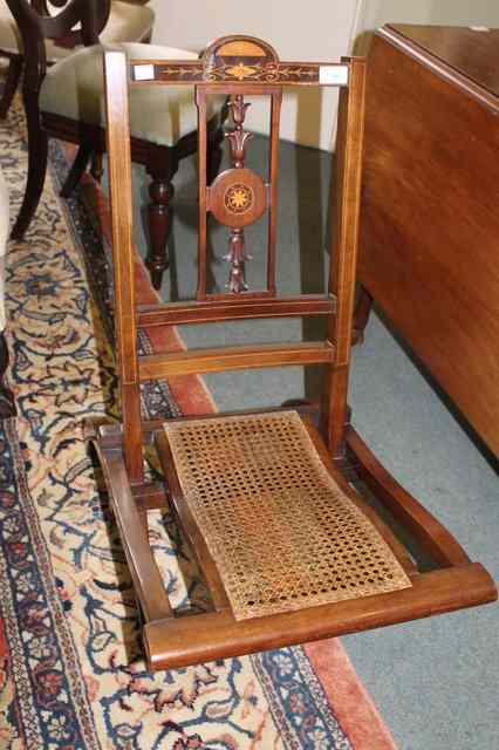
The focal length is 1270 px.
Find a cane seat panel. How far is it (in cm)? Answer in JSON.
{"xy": [277, 515], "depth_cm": 213.2}
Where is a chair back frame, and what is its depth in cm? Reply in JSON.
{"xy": [234, 82], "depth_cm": 204.0}
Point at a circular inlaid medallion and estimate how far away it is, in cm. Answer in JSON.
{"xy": [238, 197], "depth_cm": 212.4}
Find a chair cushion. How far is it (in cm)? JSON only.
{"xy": [145, 102], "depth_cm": 331.6}
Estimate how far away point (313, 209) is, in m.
4.22
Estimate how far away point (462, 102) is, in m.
2.58
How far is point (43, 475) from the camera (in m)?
2.81
